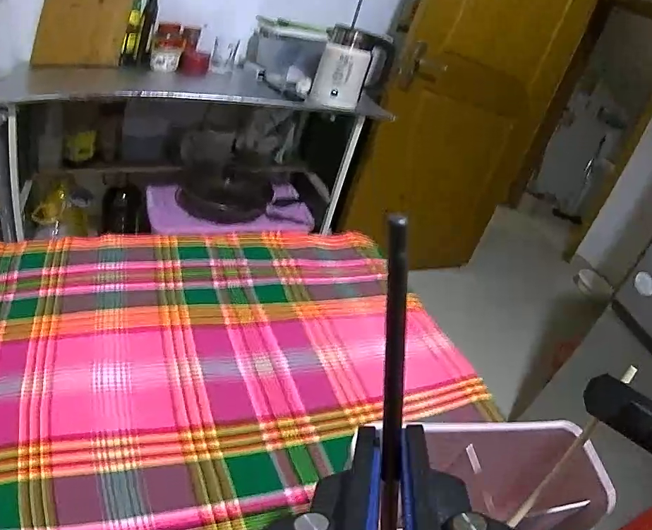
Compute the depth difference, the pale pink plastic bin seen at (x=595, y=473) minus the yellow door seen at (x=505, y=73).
Around -1.28 meters.

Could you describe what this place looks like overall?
It looks like a home kitchen, with a brightly coloured plaid cloth covering a table in the foreground. Behind it, a metal counter holds an electric kettle, jars and bottles, with pans and other items on the shelf below. A wooden door stands open on the right, and parts of a dark gripper show at the bottom.

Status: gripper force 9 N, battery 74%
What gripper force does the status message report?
9 N

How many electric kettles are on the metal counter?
There is one electric kettle on the counter.

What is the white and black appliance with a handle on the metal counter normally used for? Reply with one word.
Boiling

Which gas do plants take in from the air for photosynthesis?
Carbon dioxide

